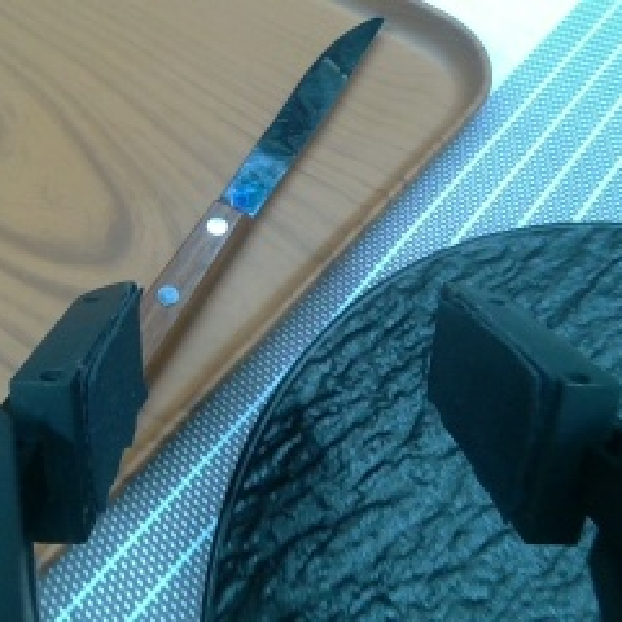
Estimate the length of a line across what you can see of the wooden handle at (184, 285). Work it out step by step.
Actual size ≈ 1.4 cm
Edge pixels: (164, 270), (201, 298)
Size in pixels = √((201 - 164)² + (298 - 270)²) = 46 px
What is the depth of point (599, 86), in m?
0.210
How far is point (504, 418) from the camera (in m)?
0.080
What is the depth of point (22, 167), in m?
0.191
